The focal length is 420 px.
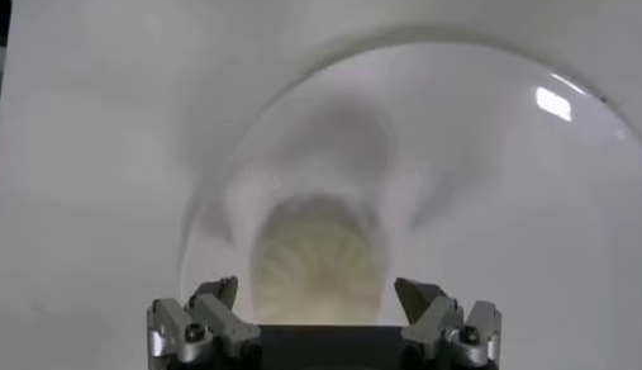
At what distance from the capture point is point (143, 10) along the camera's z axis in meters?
0.269

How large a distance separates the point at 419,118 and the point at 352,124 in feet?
0.146

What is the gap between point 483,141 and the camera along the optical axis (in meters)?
0.278

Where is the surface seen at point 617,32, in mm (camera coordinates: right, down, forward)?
(206, -106, 299)

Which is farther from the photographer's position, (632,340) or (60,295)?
(632,340)

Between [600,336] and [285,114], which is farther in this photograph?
[600,336]

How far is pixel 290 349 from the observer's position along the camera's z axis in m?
0.152

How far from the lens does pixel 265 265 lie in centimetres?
27.0

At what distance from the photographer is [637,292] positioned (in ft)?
0.925

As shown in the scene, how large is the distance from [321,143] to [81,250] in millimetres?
168

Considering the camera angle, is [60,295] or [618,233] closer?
[60,295]

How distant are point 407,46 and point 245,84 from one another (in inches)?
4.17

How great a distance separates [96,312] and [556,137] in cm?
31.9

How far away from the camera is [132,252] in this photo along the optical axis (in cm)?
26.0

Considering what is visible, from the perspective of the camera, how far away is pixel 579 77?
29.5 cm

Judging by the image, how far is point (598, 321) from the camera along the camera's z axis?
28.2 cm

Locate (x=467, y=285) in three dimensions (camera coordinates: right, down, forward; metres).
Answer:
(0.096, 0.066, 0.276)

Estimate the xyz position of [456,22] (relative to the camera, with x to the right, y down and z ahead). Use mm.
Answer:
(92, -111, 289)

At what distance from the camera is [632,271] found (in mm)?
282

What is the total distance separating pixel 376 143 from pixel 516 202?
0.101 m

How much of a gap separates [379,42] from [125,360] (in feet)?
0.875
